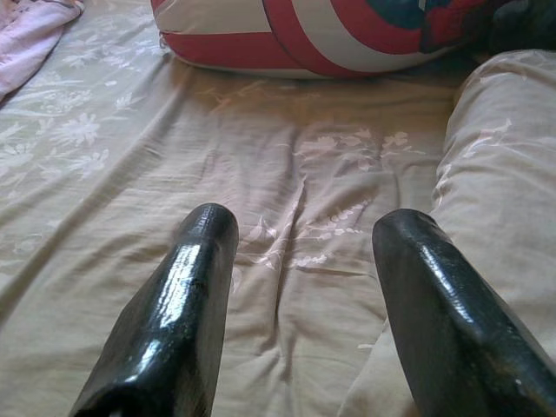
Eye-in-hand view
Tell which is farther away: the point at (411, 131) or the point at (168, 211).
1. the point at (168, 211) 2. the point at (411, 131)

2

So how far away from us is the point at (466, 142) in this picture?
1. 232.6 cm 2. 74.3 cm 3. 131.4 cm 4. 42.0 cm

4

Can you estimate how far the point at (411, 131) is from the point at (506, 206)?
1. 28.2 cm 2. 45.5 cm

1

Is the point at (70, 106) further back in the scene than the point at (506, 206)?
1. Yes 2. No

1

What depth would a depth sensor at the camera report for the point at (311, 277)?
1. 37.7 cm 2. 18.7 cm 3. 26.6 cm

1

